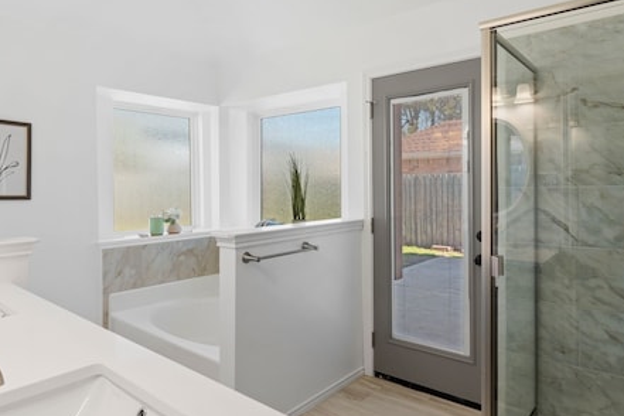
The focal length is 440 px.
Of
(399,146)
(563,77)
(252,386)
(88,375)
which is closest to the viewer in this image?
(88,375)

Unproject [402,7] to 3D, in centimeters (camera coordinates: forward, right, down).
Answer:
(246, 52, -116)

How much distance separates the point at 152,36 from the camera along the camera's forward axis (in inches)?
121

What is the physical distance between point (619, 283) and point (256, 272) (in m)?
1.57

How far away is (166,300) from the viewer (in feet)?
10.6

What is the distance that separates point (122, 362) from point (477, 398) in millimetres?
1979

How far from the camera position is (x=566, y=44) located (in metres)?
1.66

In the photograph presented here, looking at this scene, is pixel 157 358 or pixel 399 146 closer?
pixel 157 358

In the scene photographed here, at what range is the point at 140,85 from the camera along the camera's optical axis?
122 inches

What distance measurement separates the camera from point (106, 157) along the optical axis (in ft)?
9.89

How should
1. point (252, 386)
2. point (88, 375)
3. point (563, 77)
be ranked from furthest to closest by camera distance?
1. point (252, 386)
2. point (563, 77)
3. point (88, 375)

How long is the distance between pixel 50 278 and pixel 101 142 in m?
0.92

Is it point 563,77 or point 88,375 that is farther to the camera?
point 563,77

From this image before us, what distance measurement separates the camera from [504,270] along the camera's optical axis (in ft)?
5.53

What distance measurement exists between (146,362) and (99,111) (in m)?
2.42

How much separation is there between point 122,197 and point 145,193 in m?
0.19

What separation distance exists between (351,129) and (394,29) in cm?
65

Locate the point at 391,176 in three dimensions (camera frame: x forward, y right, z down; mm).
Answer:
(2650, 486, -196)

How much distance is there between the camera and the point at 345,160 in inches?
113

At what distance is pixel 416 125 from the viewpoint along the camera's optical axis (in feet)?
8.36

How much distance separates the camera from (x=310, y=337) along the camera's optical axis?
2430mm

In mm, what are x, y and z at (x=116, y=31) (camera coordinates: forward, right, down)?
(2913, -1295, -1172)

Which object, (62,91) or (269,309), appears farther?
(62,91)
